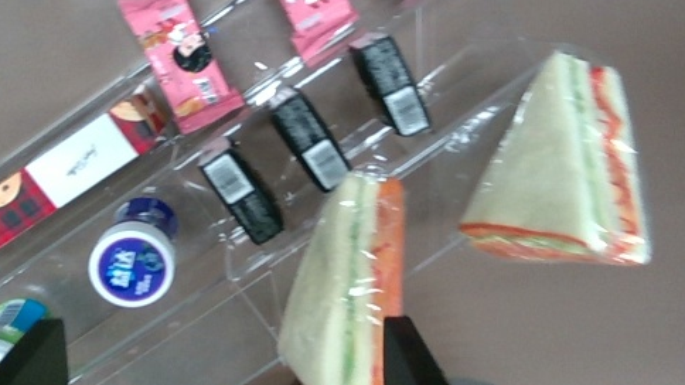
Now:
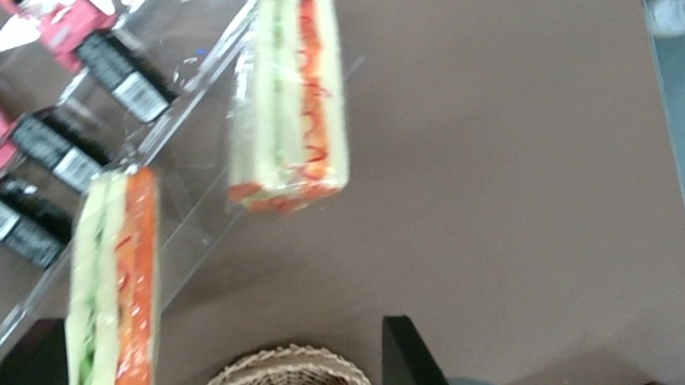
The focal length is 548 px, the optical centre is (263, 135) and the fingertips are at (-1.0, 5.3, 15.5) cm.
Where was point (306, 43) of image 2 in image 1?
[606, 114]
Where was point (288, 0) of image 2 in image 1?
[579, 65]
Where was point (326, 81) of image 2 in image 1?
[625, 156]
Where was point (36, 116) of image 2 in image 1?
[302, 98]
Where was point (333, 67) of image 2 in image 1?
[631, 144]
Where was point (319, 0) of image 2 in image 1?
[609, 74]
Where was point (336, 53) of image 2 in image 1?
[631, 130]
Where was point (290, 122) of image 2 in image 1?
[603, 188]
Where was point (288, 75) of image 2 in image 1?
[594, 141]
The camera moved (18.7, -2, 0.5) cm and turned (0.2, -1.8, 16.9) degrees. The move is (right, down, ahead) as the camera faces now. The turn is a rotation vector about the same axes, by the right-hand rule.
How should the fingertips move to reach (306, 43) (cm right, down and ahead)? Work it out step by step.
Match in image 1: (606, 114)
Lens distortion: small
Corrected for the turn = (606, 114) rotated by (-0.2, 1.8, -16.9) degrees = (609, 12)
Shift in x = 609 - 306 = 303 px
Pixels from centre = 609 - 263 = 346 px
Depth = (focal length * move right - pixels from centre * move ahead) / shift = (548 * 18.7 - 346 * 0.5) / 303 = (10247.6 - 173) / 303 = 10074.6 / 303 = 33.2 cm
Right of the camera = (x - centre x) * depth / focal length = (306 - 263) * 33.2 / 548 = 2.6 cm
Down from the camera = (y - centre y) * depth / focal length = (43 - 135) * 33.2 / 548 = -5.6 cm
From the fingertips = (right, down, depth) - fingertips = (2.6, -5.6, 33.2) - (-1.0, 5.3, 15.5) = (3.6, -10.9, 17.7) cm
Between the fingers? no
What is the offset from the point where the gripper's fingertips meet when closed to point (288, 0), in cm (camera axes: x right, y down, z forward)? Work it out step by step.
Match in image 1: (579, 65)
Lens distortion: small
Corrected for the turn = (579, 65) rotated by (-0.2, 1.8, -16.9) degrees = (567, -27)
Shift in x = 567 - 288 = 279 px
Pixels from centre = 567 - 263 = 304 px
Depth = (focal length * move right - pixels from centre * move ahead) / shift = (548 * 18.7 - 304 * 0.5) / 279 = (10247.6 - 152) / 279 = 10095.6 / 279 = 36.2 cm
Right of the camera = (x - centre x) * depth / focal length = (288 - 263) * 36.2 / 548 = 1.7 cm
Down from the camera = (y - centre y) * depth / focal length = (0 - 135) * 36.2 / 548 = -8.9 cm
From the fingertips = (right, down, depth) - fingertips = (1.7, -8.9, 36.2) - (-1.0, 5.3, 15.5) = (2.7, -14.2, 20.7) cm
Between the fingers? no
